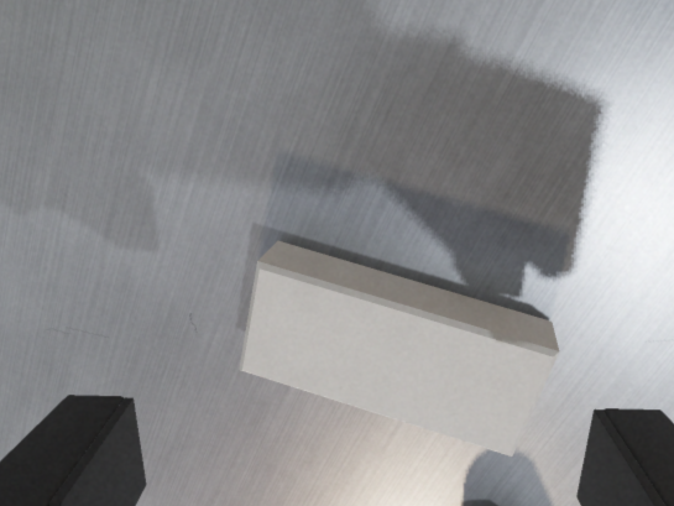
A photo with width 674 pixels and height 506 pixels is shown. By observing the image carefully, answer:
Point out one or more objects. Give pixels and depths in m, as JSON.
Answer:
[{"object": "block", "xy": [397, 347], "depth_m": 0.129}]

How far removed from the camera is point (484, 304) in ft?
0.443

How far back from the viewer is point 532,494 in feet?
0.505

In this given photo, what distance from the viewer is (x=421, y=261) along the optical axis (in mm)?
138

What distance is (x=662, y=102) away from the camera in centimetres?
11.5

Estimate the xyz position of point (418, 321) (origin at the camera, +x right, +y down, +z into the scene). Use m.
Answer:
(0.018, 0.015, 0.125)

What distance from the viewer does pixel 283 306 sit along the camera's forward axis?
13.2cm

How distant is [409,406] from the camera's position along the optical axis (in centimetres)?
13.3

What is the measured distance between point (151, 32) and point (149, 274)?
6.1 centimetres

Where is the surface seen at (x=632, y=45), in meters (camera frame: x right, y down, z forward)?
(0.058, -0.041, 0.113)

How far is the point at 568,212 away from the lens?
0.127 metres

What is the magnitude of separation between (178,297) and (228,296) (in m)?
0.015

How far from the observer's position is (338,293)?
0.418 feet
